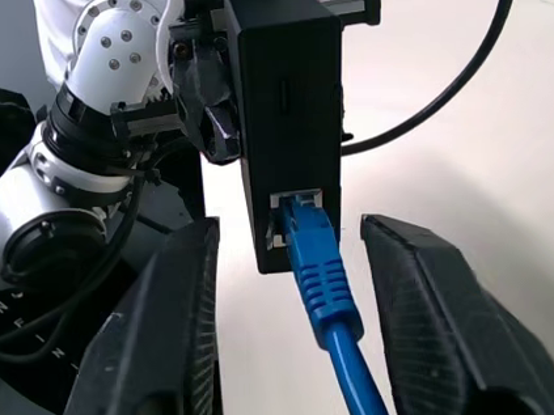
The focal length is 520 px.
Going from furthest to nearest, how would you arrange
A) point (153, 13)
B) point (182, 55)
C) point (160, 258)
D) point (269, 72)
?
point (153, 13), point (182, 55), point (269, 72), point (160, 258)

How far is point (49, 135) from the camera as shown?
27.0 cm

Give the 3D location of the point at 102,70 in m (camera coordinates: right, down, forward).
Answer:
(-0.084, -0.066, 0.241)

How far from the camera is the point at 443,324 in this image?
66 millimetres

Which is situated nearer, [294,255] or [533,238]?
[294,255]

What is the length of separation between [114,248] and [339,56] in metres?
0.245

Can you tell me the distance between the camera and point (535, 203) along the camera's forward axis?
12.40 inches

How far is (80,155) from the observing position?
0.271 metres

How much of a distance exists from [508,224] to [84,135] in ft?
0.812

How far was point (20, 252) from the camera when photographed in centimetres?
28.1

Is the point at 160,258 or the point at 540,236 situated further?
the point at 540,236

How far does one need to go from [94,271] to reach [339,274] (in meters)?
0.249

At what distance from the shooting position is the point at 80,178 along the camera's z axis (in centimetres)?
28.0

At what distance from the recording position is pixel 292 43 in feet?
0.353

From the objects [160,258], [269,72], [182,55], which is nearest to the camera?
[160,258]

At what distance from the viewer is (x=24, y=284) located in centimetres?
29.6

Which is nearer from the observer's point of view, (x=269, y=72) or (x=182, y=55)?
(x=269, y=72)

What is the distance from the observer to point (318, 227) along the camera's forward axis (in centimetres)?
11.8

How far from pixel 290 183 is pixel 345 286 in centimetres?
3.4

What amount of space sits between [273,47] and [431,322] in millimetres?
66

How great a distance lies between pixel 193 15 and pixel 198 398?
5.26 inches

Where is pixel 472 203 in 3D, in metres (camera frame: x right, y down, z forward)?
(0.124, -0.003, 0.340)

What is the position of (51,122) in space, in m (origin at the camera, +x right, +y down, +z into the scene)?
(-0.121, -0.046, 0.267)
